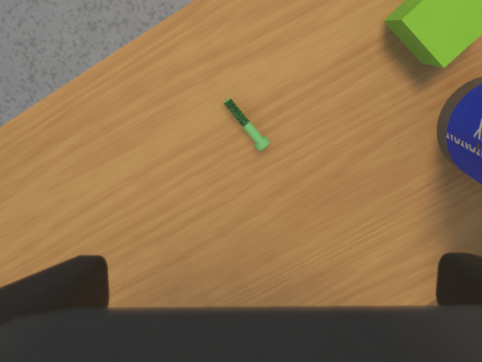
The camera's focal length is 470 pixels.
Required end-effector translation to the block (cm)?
9.8 centimeters to the right; 7.1 centimeters up; 15.0 centimeters forward.
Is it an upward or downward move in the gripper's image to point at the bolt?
Up.
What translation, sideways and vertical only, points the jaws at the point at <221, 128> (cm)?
1.3 centimeters to the left; 1.0 centimeters up.
